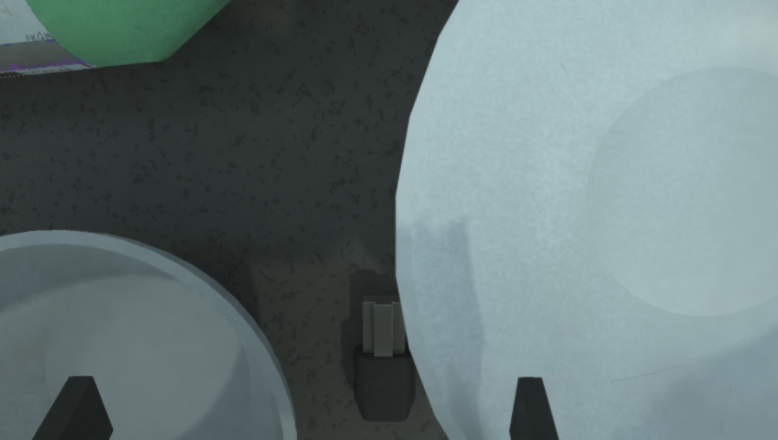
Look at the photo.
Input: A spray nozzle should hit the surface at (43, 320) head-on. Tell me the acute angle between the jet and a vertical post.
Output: 56°.
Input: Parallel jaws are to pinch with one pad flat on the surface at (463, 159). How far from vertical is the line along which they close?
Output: 56°.
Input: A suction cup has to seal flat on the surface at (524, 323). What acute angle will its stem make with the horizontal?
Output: 43°.
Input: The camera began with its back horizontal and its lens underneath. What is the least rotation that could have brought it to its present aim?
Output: 11°.
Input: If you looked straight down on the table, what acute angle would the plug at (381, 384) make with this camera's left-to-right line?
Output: 90°.
